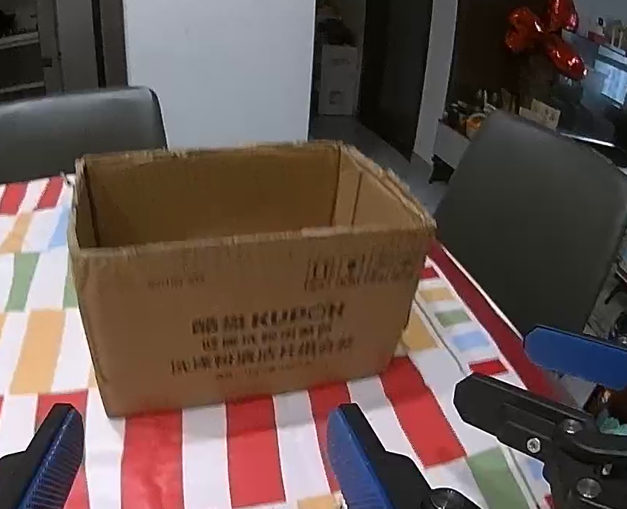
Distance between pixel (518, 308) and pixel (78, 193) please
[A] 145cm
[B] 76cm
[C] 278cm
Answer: B
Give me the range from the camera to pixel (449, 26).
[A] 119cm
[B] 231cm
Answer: B
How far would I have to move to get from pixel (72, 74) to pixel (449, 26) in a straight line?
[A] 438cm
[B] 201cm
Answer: B
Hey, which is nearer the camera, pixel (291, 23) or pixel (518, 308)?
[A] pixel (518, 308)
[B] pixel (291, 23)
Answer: A
